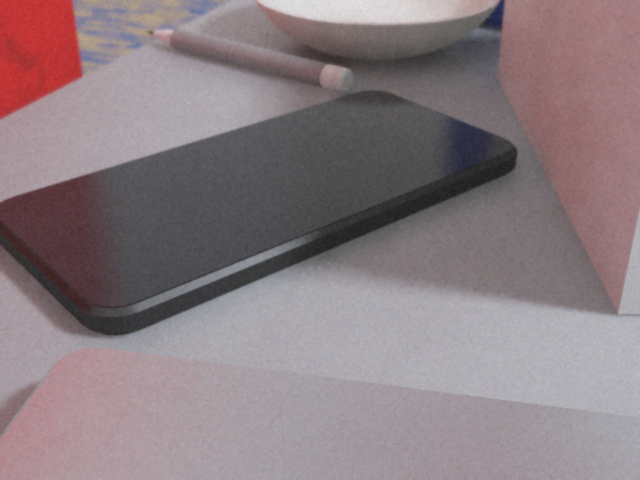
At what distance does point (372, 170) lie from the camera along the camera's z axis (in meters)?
0.282

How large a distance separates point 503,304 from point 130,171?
0.125 m

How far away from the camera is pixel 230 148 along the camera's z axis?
29.7cm

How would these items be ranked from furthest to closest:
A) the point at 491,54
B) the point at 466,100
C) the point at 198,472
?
the point at 491,54 → the point at 466,100 → the point at 198,472

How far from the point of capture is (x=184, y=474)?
6.38 inches

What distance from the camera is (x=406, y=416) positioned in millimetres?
176

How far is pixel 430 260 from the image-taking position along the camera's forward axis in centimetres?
25.0

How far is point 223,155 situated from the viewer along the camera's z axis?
0.958ft

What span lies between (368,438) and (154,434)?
0.135 ft

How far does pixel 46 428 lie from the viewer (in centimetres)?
17.3

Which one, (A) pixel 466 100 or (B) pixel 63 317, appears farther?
(A) pixel 466 100

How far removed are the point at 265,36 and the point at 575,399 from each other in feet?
0.926

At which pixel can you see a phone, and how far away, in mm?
(240, 205), 261 mm

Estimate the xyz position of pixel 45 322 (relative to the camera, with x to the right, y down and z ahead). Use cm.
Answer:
(-6.9, 2.1, 22.4)

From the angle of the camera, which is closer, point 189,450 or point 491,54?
point 189,450

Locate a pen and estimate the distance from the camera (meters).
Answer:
(258, 59), 0.381 meters

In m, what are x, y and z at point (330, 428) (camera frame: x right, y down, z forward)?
(0.002, 0.037, 0.173)

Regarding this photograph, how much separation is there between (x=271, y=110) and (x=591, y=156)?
141 millimetres

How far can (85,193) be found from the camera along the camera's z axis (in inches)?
10.55
